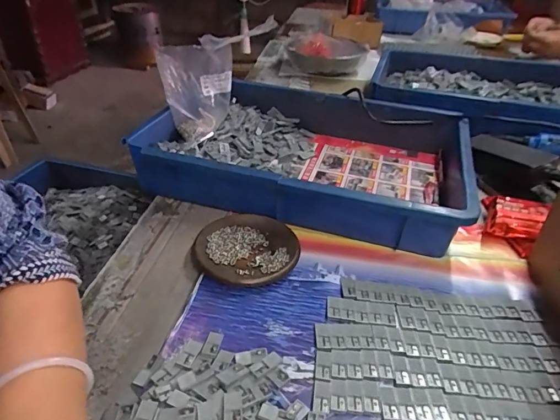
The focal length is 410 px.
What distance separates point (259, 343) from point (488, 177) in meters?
0.439

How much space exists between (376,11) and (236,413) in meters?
1.492

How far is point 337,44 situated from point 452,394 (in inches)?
35.07

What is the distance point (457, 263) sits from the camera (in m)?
0.474

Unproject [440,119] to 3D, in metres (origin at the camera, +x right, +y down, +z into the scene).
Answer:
(0.249, -0.140, 0.641)

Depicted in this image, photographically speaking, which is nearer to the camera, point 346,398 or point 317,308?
point 346,398

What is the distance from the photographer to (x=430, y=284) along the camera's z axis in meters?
0.445

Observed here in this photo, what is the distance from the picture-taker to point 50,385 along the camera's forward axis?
0.852 ft

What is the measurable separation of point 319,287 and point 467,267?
175 millimetres

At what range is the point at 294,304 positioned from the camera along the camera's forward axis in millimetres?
417

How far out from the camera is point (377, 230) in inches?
18.67

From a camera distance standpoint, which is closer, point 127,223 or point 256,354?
point 256,354

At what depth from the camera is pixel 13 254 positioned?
292 mm

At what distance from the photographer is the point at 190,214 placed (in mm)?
533

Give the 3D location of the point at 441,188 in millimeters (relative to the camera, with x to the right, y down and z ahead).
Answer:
(236, -31, 606)

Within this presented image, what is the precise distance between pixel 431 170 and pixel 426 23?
3.264 feet

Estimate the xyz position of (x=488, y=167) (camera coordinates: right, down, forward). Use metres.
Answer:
(0.304, -0.062, 0.604)

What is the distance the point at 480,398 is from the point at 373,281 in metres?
0.146

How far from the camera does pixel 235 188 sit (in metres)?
0.483

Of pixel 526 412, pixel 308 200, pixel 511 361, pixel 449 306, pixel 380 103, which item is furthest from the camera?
pixel 380 103

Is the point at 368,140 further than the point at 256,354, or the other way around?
the point at 368,140

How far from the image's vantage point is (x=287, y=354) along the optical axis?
36.9cm

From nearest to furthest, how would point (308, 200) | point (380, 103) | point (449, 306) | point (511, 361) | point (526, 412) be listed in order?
point (526, 412), point (511, 361), point (449, 306), point (308, 200), point (380, 103)
